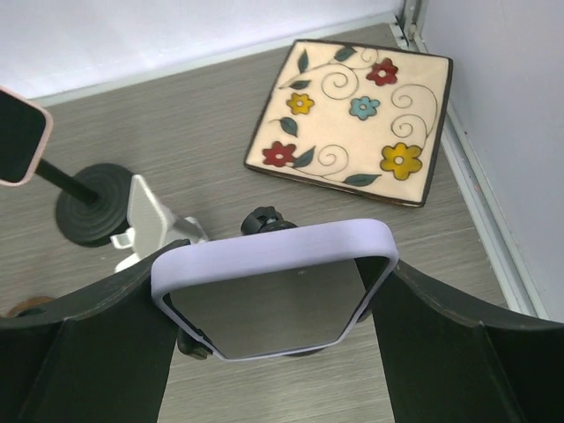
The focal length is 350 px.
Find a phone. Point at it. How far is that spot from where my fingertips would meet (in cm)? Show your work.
Where the fingertips would meet: at (276, 252), depth ≈ 14.9 cm
Phone: at (283, 293), depth ≈ 11.1 cm
Forward = object depth − fingertip depth = 11.1 − 14.9 = -3.8 cm
Right of the fingertips ≈ 0.3 cm
Down from the fingertips ≈ 0.8 cm
Straight-line distance = √(forward² + right² + down²) = √((-3.8)² + 0.3² + 0.8²) = 3.9 cm
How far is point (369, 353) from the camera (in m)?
0.330
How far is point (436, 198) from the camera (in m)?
0.378
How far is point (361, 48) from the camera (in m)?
0.449
